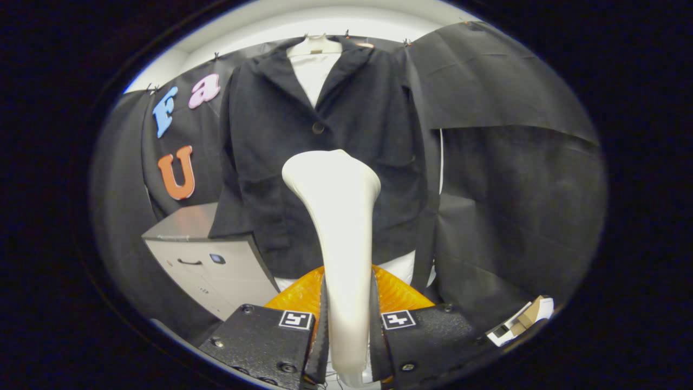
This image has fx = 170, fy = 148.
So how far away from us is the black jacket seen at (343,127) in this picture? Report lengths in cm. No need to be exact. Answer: 29 cm.
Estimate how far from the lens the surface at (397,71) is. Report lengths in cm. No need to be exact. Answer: 30 cm.
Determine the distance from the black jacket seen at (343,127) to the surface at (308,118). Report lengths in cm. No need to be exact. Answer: 7 cm.
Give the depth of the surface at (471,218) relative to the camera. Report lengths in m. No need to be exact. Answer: 0.74 m.
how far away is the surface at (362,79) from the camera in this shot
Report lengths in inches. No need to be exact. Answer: 11 in.
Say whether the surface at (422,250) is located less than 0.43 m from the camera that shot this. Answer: No.
